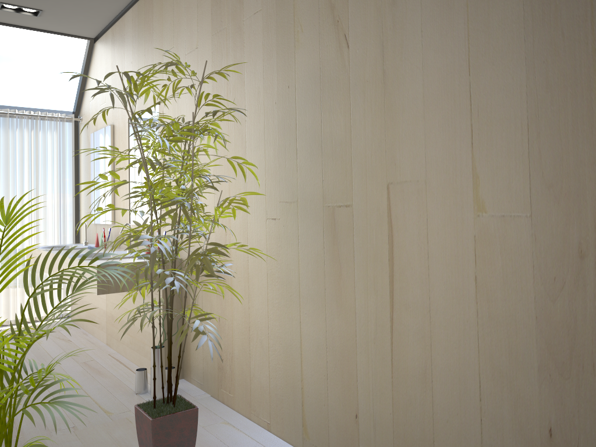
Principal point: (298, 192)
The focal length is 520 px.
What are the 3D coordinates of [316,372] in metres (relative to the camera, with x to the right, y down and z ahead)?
(0.08, 0.77, 2.22)

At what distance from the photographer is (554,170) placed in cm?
139

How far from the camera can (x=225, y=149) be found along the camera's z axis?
2.87m

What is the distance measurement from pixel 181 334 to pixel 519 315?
4.06 feet

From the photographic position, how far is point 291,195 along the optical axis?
2.37 metres

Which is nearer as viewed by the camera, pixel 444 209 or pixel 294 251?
pixel 444 209

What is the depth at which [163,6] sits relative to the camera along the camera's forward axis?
3600 mm

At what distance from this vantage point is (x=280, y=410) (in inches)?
96.0

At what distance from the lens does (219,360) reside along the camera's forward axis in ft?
9.62

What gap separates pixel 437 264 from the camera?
1705mm

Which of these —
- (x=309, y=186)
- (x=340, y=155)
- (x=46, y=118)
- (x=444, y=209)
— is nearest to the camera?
(x=444, y=209)

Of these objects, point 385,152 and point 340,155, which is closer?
point 385,152

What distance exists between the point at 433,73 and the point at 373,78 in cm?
28

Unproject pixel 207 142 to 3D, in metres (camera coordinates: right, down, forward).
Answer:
(-0.42, -0.23, 2.38)

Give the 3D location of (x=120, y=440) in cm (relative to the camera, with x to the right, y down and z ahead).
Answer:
(-84, 118, 245)

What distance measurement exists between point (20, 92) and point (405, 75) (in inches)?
583

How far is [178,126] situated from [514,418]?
4.70 feet

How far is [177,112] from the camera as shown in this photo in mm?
3398

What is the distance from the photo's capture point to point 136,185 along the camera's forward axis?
4.04m

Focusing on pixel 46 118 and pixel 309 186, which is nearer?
pixel 309 186

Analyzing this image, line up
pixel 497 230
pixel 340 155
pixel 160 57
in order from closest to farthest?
pixel 497 230, pixel 340 155, pixel 160 57

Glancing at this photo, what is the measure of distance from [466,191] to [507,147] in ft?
0.62

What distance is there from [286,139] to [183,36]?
1.38 metres
